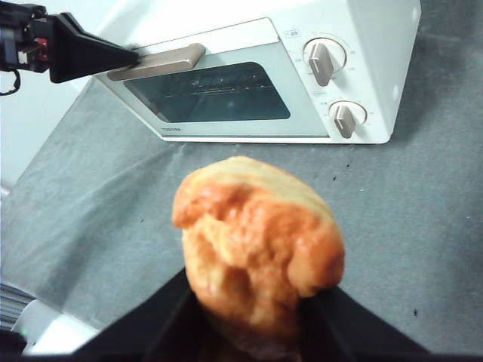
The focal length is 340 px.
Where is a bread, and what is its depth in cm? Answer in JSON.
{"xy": [260, 245], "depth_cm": 7.9}
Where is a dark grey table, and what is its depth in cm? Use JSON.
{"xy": [423, 226], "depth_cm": 32.8}
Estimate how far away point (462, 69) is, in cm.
39.8
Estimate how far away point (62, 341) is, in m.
0.471
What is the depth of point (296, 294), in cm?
8.5
